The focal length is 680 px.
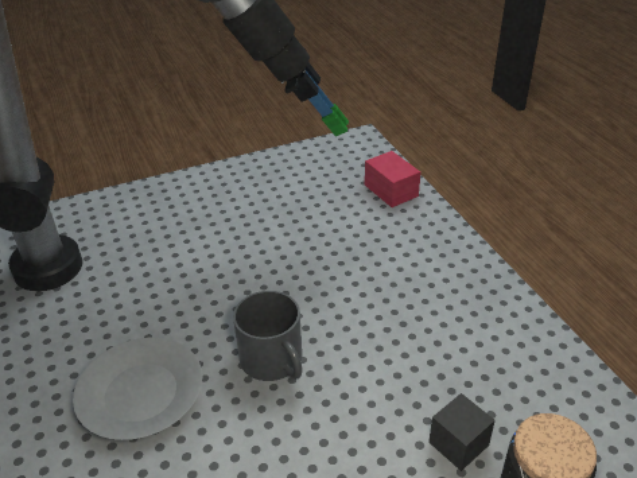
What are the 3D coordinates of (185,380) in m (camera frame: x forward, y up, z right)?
(0.914, -0.187, -0.177)

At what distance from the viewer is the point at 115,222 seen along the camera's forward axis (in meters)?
1.192

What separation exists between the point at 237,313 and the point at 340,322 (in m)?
0.166

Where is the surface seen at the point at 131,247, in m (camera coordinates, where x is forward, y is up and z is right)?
(1.141, -0.013, -0.311)

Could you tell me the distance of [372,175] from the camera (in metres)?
1.224

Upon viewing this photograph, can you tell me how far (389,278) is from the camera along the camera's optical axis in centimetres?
107.0

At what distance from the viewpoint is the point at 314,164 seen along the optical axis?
51.91 inches

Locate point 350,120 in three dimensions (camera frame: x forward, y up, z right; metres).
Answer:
(2.825, 0.495, 0.135)

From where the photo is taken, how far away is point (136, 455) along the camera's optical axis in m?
0.841

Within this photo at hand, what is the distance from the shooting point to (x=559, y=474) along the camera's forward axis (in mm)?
663

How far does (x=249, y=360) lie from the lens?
0.904 metres

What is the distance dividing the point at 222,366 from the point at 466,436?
1.130ft

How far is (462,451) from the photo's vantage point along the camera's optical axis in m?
0.789

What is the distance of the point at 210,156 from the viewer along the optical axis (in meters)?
2.631

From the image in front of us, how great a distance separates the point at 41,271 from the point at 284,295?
1.296 feet
